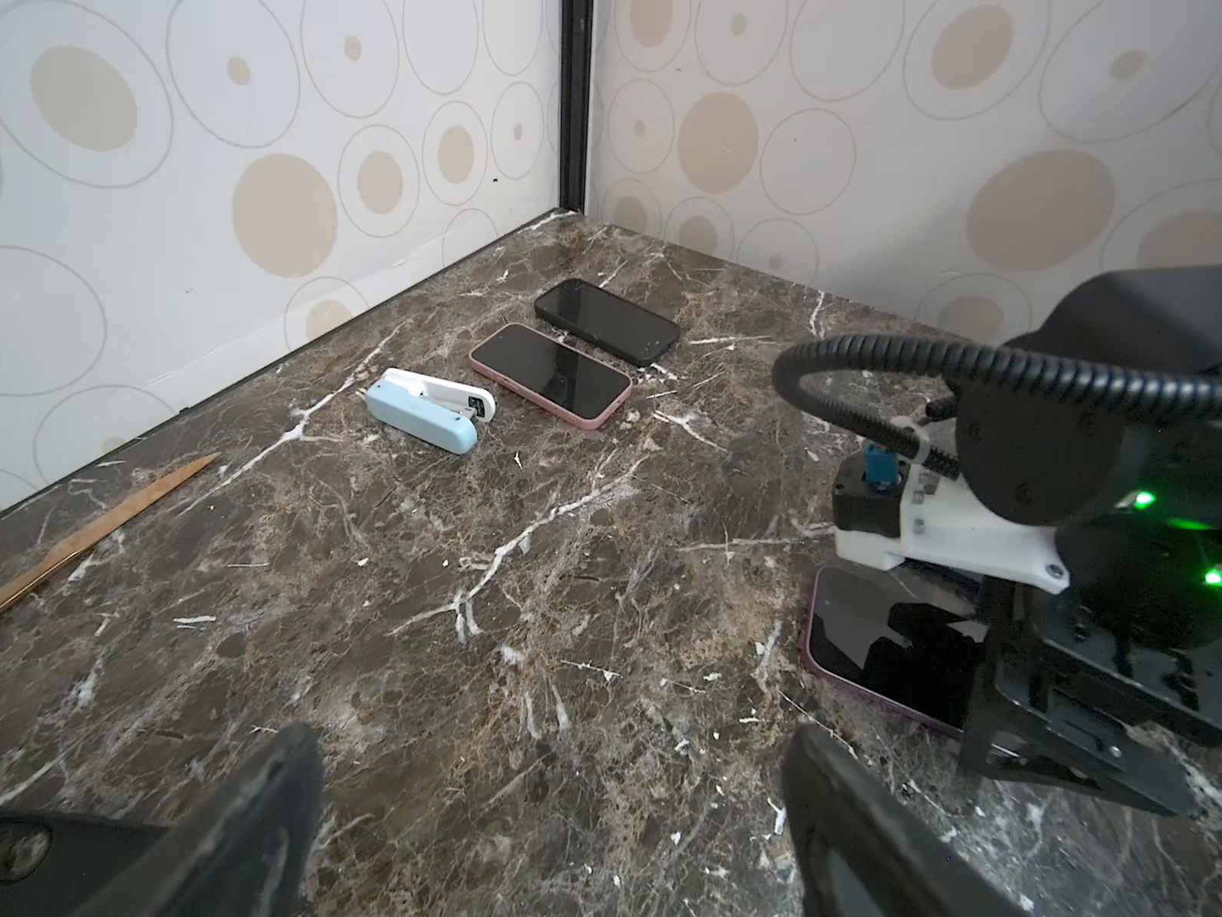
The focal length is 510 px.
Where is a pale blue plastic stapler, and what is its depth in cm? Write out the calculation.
Location: (428, 406)
Endpoints: (415, 435), (440, 379)
Size in pixels = √((440 - 415)² + (435 - 379)²) = 61 px
True size ≈ 5.0 cm
Distance = focal length × true size / size in pixels = 510 × 5.0 / 61 = 41.8 cm
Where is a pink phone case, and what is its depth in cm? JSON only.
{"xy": [585, 425], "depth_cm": 43.3}
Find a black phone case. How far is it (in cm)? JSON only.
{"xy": [550, 316], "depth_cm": 53.7}
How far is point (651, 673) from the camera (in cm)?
29.7
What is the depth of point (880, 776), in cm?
26.1
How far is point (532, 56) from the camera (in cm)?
64.4
